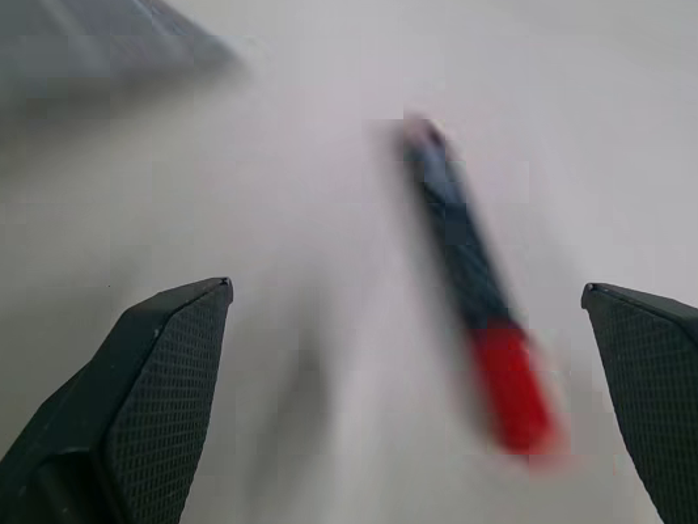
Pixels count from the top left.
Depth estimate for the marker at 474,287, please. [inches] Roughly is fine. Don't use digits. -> Six inches
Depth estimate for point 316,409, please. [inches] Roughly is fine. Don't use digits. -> Five inches
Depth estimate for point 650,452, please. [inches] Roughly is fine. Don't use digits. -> Three inches
